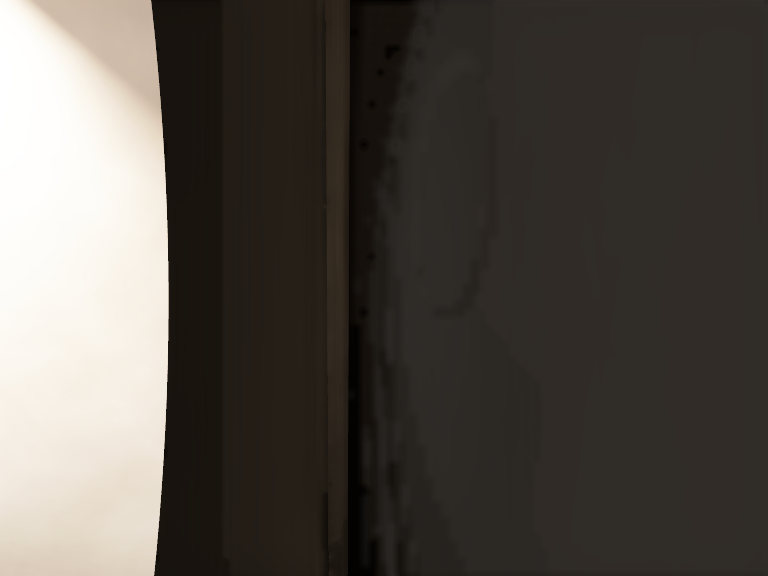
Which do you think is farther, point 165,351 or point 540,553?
point 165,351

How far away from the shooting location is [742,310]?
8.3 cm

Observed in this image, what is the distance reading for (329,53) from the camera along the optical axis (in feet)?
5.089

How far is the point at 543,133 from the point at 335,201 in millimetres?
1516

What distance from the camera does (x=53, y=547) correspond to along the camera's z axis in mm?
1801

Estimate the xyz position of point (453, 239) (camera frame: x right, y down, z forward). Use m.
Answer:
(0.031, -0.021, 0.276)

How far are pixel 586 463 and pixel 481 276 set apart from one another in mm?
101

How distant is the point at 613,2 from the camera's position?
12.0cm

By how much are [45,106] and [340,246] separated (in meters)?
0.784

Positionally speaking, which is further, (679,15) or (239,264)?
(679,15)

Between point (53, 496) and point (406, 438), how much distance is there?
5.532ft

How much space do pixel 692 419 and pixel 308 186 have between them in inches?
3.89

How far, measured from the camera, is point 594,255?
130 millimetres

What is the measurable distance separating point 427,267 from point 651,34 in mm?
245

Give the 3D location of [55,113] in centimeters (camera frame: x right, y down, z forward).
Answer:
(-78.1, -41.5, 147.9)

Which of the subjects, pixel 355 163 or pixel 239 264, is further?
pixel 355 163

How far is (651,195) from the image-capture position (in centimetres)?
10.7

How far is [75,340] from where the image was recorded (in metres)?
1.636

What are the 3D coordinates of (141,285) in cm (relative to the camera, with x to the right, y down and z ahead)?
(-62.8, -0.6, 161.1)

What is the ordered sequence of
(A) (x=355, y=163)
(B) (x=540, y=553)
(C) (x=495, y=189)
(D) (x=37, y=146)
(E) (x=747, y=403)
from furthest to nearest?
(D) (x=37, y=146)
(A) (x=355, y=163)
(C) (x=495, y=189)
(B) (x=540, y=553)
(E) (x=747, y=403)

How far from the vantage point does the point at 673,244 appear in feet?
0.328

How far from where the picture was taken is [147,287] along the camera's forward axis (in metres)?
1.614

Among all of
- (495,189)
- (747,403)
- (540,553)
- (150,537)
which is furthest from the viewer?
(150,537)
